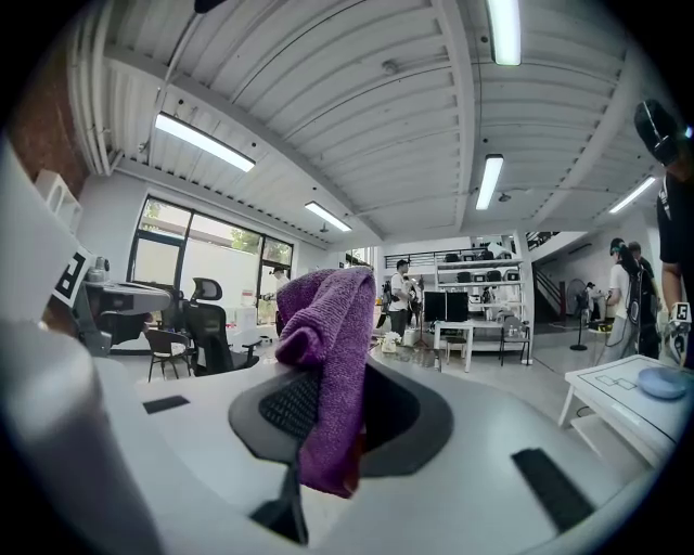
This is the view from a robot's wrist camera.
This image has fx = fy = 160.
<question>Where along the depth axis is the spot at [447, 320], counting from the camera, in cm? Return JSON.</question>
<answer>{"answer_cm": 238.0}</answer>
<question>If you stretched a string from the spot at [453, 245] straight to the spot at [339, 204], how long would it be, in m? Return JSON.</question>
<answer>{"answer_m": 5.029}</answer>
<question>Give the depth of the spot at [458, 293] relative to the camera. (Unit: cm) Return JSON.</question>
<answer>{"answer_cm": 235.3}</answer>
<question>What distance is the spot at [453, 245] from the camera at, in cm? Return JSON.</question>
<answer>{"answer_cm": 552.0}</answer>
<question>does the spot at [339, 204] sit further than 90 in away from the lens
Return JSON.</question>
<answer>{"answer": true}</answer>
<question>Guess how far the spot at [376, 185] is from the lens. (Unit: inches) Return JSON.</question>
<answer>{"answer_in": 98.1}</answer>
